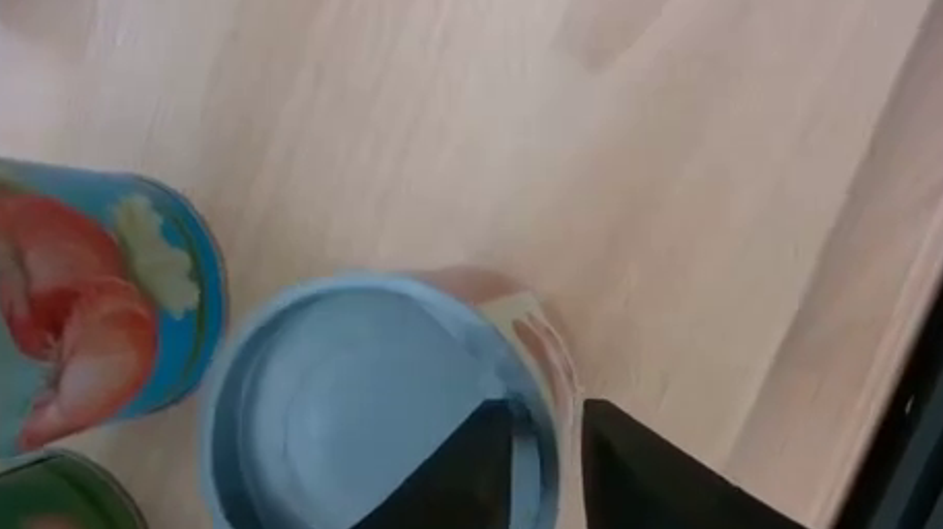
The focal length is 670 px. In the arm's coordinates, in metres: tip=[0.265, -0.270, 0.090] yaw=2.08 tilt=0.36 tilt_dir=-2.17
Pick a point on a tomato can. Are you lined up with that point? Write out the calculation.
Tomato can: pixel (371, 356)
Going straight down, the gripper lands at: (541, 424)
Error right in the image ~ -0.033 m
Error up in the image ~ 0.009 m
Image right, in the arm's axes = (cos(yaw), sin(yaw)) = (cos(2.08), sin(2.08)) = (-0.487, 0.873)
Image up, in the arm's axes = (-sin(yaw), cos(yaw)) = (-0.873, -0.487)
Move = error right * image right + error up * image up = -0.033 * (-0.487, 0.873) + 0.009 * (-0.873, -0.487) = (0.008, -0.033) m
Goal = tip + move = (0.265, -0.270) + (0.008, -0.033) = (0.273, -0.303) m
Length of the move = sqrt(0.008**2 + (-0.033)**2) = 0.034 m
Lined up (within 0.02 m)? 0.034 >= 0.02, so no
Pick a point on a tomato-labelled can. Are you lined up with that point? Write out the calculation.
Tomato-labelled can: pixel (21, 290)
Going straight down, the gripper lands at: (541, 424)
Error right in the image ~ -0.091 m
Error up in the image ~ 0.022 m
Image right, in the arm's axes = (cos(yaw), sin(yaw)) = (cos(2.08), sin(2.08)) = (-0.487, 0.873)
Image up, in the arm's axes = (-sin(yaw), cos(yaw)) = (-0.873, -0.487)
Move = error right * image right + error up * image up = -0.091 * (-0.487, 0.873) + 0.022 * (-0.873, -0.487) = (0.025, -0.090) m
Goal = tip + move = (0.265, -0.270) + (0.025, -0.090) = (0.290, -0.360) m
Length of the move = sqrt(0.025**2 + (-0.090)**2) = 0.093 m
Lined up (within 0.02 m)? 0.093 >= 0.02, so no
